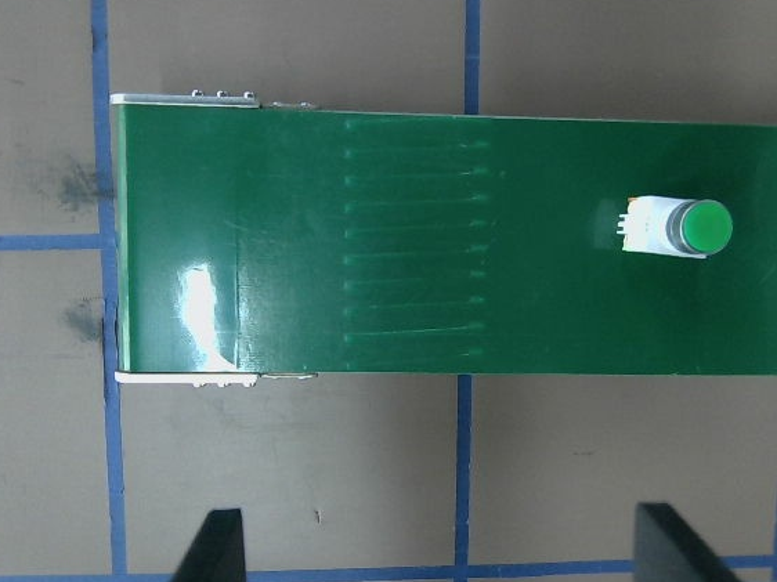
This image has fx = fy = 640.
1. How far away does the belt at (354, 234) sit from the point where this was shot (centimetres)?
37 cm
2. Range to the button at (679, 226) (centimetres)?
33 cm
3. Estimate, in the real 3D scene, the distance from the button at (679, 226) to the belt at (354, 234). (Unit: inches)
7 in
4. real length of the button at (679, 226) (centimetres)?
6 cm
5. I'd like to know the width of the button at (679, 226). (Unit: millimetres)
31 mm
